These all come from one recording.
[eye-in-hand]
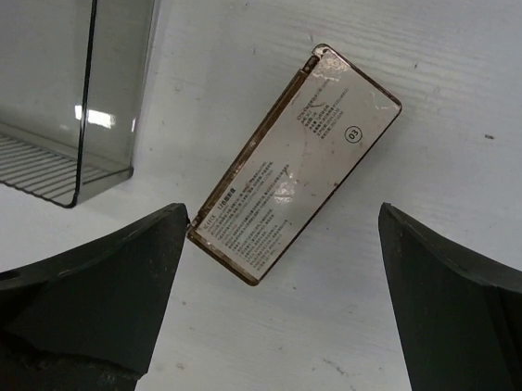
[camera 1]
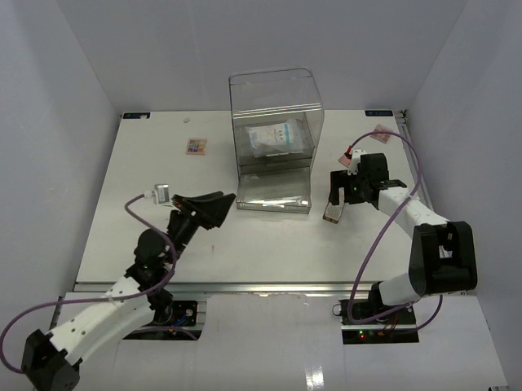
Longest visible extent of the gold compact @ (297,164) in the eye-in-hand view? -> ~12.8 cm
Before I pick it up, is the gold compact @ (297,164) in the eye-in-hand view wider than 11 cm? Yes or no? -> no
